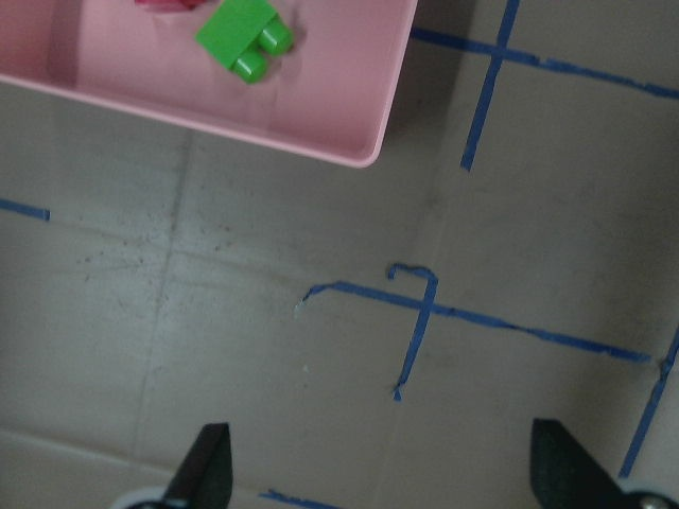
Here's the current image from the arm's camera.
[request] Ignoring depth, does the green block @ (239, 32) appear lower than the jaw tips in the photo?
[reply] no
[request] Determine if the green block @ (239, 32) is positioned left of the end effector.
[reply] yes
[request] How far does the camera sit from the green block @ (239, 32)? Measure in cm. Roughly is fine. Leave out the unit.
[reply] 40
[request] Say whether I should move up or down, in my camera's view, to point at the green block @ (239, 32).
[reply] up
